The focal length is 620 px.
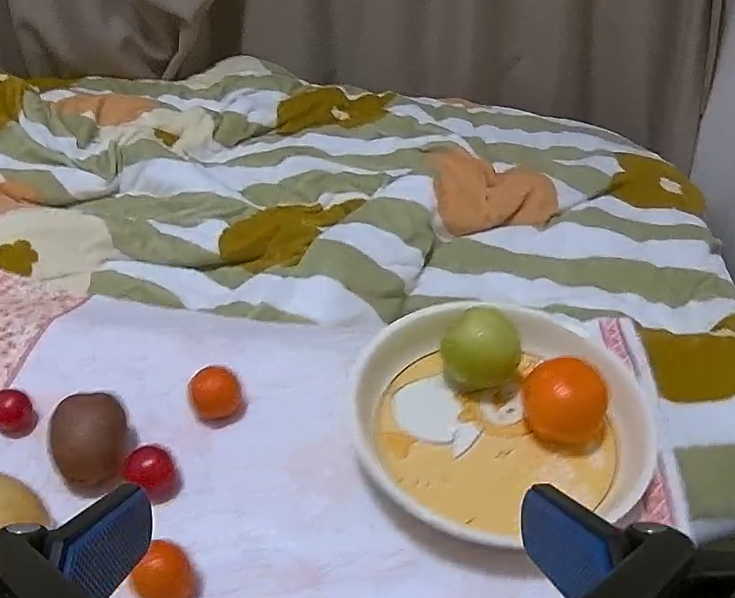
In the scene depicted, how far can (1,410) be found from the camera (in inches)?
14.73

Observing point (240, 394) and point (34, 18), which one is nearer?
point (240, 394)

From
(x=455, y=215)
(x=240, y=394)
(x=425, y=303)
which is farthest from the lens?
(x=455, y=215)

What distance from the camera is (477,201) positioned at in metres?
0.964

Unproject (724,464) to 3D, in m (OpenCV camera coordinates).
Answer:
(0.350, 0.154, 0.530)

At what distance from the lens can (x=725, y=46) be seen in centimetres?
113.9

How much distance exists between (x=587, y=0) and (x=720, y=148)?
458 mm

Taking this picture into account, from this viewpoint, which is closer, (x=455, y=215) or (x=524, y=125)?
(x=455, y=215)

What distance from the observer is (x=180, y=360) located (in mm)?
450

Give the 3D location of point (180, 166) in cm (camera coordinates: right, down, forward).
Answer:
(-30.3, -21.9, 98.8)

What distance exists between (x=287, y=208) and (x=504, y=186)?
347mm

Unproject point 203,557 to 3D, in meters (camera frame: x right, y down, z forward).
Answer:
(-0.092, 0.145, 0.326)

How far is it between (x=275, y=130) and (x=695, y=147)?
3.157ft

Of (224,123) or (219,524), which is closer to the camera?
(219,524)

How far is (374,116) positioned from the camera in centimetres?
124.7

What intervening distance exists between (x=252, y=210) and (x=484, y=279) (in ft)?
1.183

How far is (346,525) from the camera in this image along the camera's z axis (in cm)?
35.0

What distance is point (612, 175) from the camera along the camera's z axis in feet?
3.556

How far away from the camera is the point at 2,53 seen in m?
1.371

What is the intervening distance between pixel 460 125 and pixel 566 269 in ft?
1.544

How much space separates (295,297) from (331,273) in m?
0.056

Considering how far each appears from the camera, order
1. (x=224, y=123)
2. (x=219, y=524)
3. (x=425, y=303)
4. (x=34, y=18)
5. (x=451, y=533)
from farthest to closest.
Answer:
(x=34, y=18), (x=224, y=123), (x=425, y=303), (x=219, y=524), (x=451, y=533)

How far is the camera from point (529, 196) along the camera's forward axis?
99.2cm
